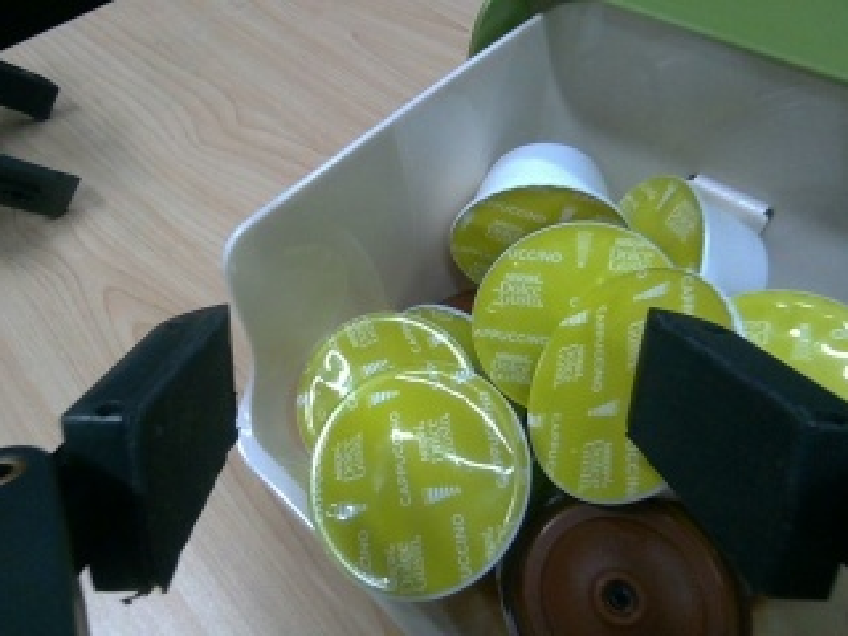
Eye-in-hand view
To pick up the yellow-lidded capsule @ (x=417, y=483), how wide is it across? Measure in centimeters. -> Around 5 centimeters
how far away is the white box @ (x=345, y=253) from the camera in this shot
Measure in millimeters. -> Around 160 millimeters
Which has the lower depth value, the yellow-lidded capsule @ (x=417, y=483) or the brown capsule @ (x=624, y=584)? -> The brown capsule
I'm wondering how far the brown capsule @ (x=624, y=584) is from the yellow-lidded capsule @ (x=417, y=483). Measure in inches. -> Around 2 inches
